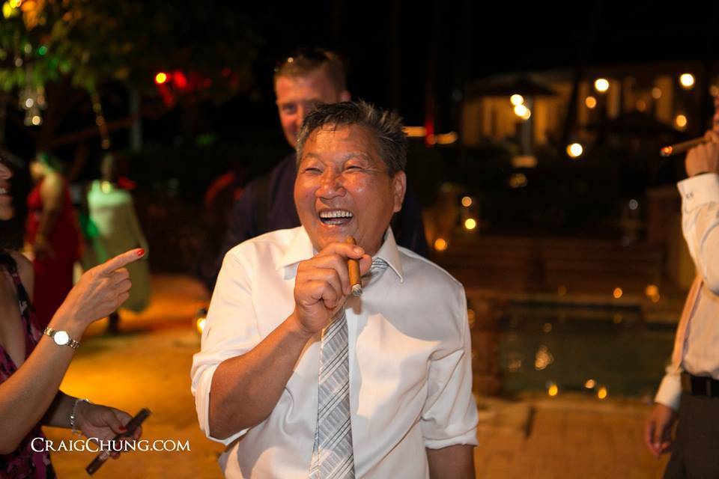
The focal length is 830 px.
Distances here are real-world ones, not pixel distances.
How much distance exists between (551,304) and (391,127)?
972 cm

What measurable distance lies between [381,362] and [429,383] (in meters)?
0.22

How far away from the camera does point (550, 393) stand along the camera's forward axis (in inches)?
299

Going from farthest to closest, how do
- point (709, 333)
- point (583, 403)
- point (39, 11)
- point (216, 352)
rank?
point (39, 11), point (583, 403), point (709, 333), point (216, 352)

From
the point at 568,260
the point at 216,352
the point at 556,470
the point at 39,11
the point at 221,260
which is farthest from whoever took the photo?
the point at 568,260

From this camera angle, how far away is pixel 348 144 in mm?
2295

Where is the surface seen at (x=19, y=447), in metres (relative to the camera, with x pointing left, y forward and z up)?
(0.96, 2.35, -0.59)

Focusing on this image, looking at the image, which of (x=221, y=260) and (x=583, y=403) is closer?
(x=221, y=260)

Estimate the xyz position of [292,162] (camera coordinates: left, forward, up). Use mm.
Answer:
(279, 3451, 320)

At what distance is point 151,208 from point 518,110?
2185cm

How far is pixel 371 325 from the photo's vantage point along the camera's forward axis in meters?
2.29

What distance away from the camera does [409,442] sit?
230cm

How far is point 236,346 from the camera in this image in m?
2.18

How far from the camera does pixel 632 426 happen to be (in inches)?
249

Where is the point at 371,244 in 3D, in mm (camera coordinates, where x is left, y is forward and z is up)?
(-33, 2373, -14)

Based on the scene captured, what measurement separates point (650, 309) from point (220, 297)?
9481 mm

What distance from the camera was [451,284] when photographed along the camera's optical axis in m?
2.46

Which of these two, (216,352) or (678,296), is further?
(678,296)

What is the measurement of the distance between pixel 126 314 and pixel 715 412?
8.31m

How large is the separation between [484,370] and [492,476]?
6.06 ft

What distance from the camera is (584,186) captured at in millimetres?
18062

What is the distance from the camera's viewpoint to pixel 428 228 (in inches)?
561

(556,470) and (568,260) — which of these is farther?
(568,260)
